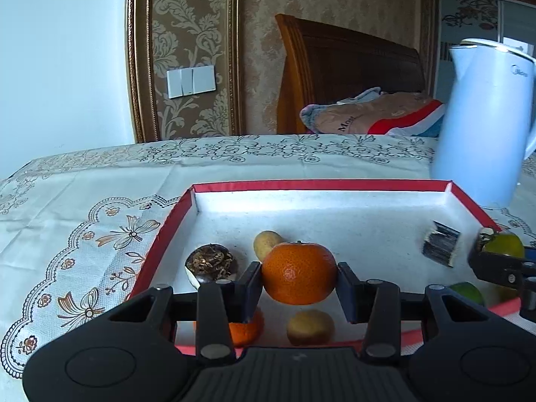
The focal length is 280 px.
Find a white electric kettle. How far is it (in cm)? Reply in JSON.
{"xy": [486, 136], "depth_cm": 31.0}
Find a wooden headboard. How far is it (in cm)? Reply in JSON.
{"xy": [331, 64], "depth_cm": 122.4}
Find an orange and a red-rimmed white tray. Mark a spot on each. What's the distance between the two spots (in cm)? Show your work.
Orange: pixel (298, 272), depth: about 13.2 cm
Red-rimmed white tray: pixel (373, 224), depth: about 29.3 cm
Gap in the image plane: about 8.0 cm
Depth gap = 29.3 - 13.2 = 16.1 cm
Straight-line distance = sqrt(gap in the image plane^2 + depth gap^2) = sqrt(8.0^2 + 16.1^2) = 18.0 cm
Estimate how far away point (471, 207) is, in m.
0.280
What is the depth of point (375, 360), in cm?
5.8
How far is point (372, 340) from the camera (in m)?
0.065
